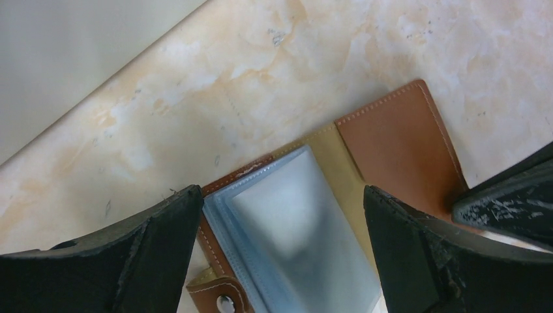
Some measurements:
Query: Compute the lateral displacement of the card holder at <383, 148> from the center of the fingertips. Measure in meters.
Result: right 0.06 meters
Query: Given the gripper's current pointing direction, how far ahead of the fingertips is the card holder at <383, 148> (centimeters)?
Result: 3 centimeters
